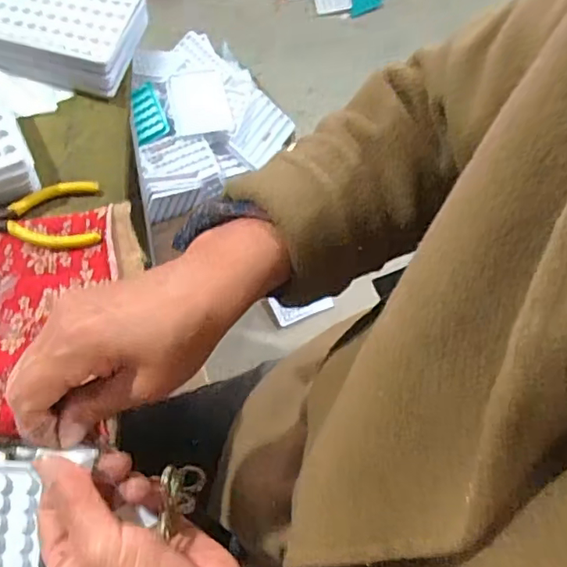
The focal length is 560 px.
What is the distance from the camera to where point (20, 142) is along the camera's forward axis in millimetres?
421

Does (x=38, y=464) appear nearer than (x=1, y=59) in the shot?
Yes

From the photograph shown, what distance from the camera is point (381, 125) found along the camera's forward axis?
0.336 metres

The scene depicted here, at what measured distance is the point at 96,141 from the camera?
46.5 cm

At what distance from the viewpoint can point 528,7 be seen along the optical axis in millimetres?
283

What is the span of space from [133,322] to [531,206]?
17.1 cm

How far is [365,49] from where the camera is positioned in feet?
5.402

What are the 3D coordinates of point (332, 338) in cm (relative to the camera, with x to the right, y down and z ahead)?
(4.1, 5.1, 49.3)

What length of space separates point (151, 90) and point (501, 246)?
0.843 meters

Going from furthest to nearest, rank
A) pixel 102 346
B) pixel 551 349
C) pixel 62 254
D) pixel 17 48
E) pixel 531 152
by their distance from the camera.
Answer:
pixel 17 48 → pixel 62 254 → pixel 102 346 → pixel 531 152 → pixel 551 349

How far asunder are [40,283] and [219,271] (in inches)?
7.08

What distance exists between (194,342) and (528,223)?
0.504ft

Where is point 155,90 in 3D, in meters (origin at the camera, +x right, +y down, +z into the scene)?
(-0.217, -0.314, 0.949)

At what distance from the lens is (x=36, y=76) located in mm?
483

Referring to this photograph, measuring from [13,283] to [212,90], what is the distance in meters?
0.682

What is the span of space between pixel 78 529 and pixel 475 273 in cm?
20.3

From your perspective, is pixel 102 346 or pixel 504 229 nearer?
pixel 504 229

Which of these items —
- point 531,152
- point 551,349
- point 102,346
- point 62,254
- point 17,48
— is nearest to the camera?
point 551,349

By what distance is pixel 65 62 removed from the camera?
45.9 centimetres

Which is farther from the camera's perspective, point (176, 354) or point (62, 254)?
point (62, 254)

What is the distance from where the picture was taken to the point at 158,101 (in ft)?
3.036

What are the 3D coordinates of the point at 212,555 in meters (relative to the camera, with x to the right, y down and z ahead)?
(-0.036, 0.140, 0.268)

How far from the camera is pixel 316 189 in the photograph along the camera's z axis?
30.6 cm
